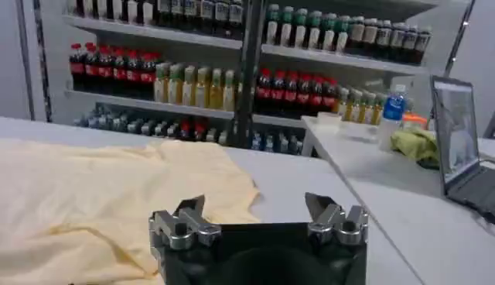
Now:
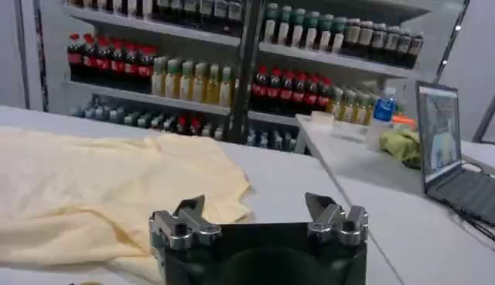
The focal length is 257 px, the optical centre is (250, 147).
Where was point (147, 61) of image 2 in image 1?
[149, 68]
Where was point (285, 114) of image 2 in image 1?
[291, 116]
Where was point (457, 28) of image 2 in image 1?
[465, 23]
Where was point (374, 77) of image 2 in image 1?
[380, 76]
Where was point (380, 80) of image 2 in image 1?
[386, 79]
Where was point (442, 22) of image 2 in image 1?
[449, 16]
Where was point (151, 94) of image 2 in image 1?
[154, 101]
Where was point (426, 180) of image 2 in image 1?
[446, 181]
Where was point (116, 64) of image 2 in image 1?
[118, 72]
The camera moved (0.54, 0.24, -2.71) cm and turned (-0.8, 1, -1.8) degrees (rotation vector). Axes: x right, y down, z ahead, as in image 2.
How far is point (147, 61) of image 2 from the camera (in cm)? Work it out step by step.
Match in image 1: (149, 68)
Lens distortion: small
With the camera's turn undone = (149, 68) rotated by (0.8, -1, 1.8) degrees = (146, 60)
Parallax in x = 146 − 147 = -1 px, too small to triangulate
Estimated depth ≈ 134.3 cm
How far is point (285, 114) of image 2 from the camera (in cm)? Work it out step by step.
Match in image 1: (291, 116)
Lens distortion: small
With the camera's turn undone = (291, 116) rotated by (0.8, -1, 1.8) degrees = (287, 114)
Parallax in x = 287 − 285 = 2 px, too small to triangulate
Estimated depth ≈ 142.5 cm
